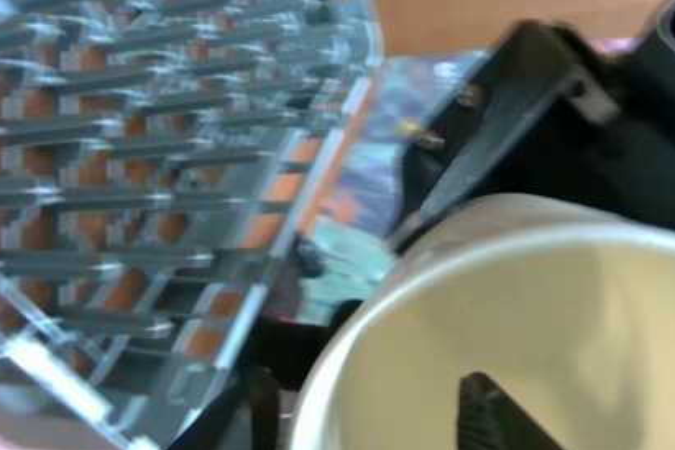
Determine the lateral and vertical displacement of the end effector required to align it with the grey dish rack at (110,56) in the tool frame.

18.3 cm to the left; 0.0 cm up

How far ahead of the fingertips is the grey dish rack at (110,56), measured along the gripper's pointing direction?

31.2 cm

